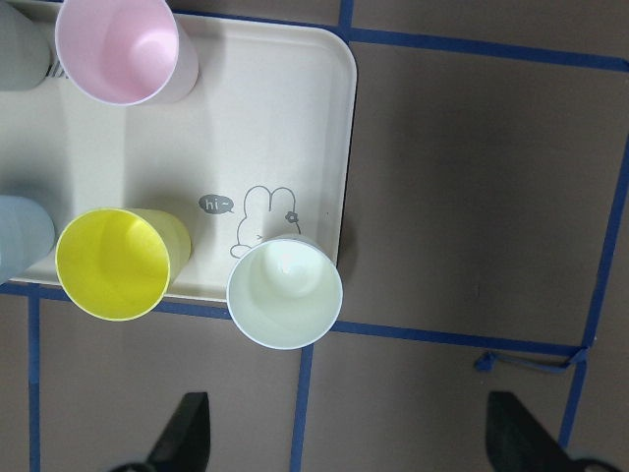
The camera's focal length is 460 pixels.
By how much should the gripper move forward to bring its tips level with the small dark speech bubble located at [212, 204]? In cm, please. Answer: 22.4 cm.
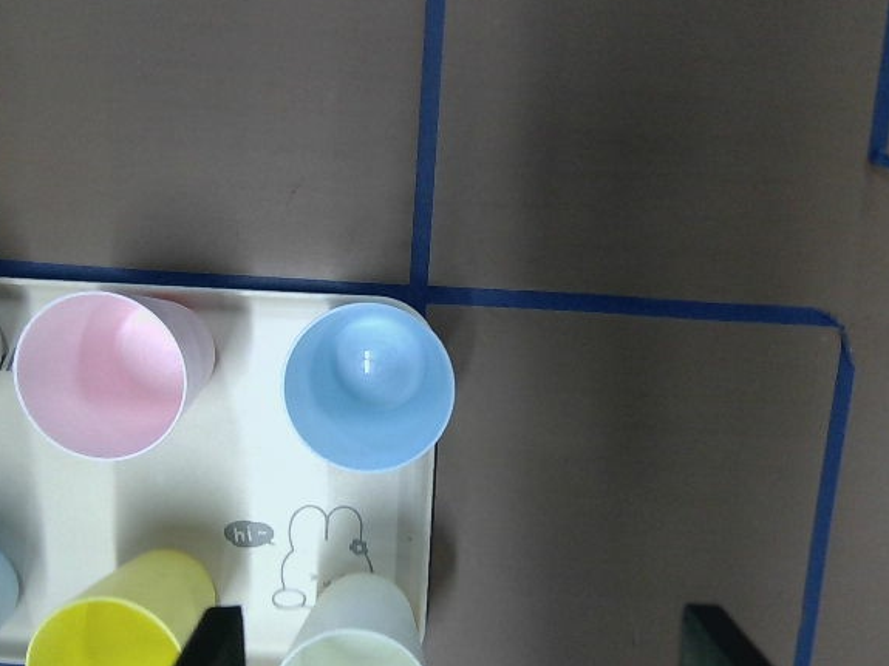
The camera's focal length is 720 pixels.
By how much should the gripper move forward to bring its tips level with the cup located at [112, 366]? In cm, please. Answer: 22.5 cm.
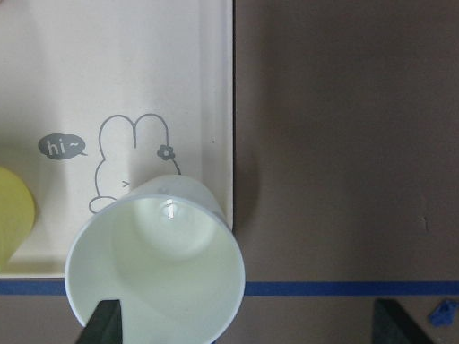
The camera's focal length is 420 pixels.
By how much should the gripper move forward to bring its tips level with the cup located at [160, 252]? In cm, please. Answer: 10.5 cm.
